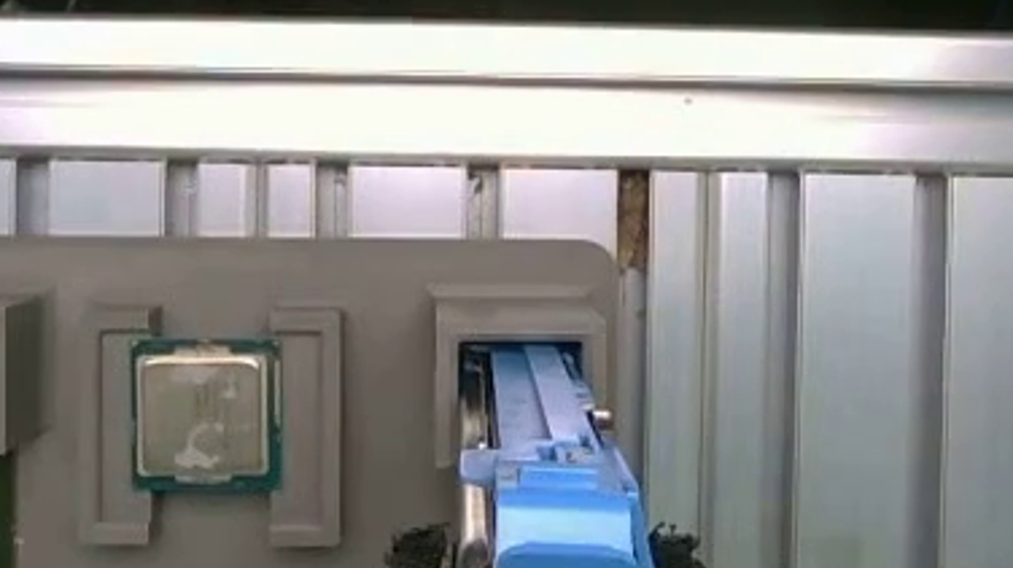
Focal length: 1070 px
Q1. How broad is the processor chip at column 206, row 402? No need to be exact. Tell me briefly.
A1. It measures about 0.04 meters.

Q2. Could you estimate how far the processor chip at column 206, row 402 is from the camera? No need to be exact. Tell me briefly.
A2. 0.26 meters, roughly.

